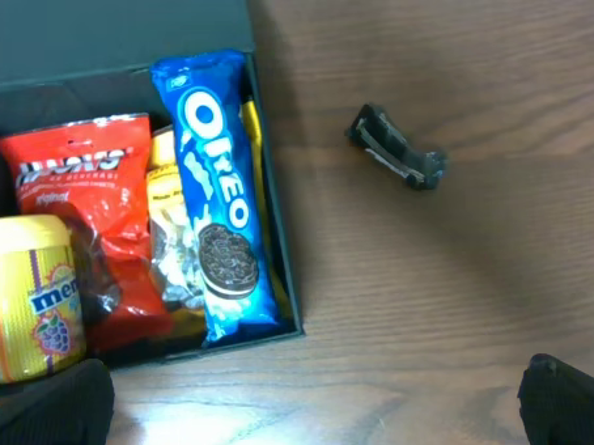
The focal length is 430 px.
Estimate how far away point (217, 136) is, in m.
0.249
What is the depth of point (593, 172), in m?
0.356
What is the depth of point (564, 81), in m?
0.369
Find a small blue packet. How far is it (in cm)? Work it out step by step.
Position in the image: (199, 79)
Edge pixels: (197, 57), (235, 341)
Apparent size = √((235 - 197)² + (341 - 57)²) = 287 px
Actual size ≈ 17.3 cm
Distance from the camera = focal length × actual size / apparent size = 430 × 17.3 / 287 = 25.9 cm
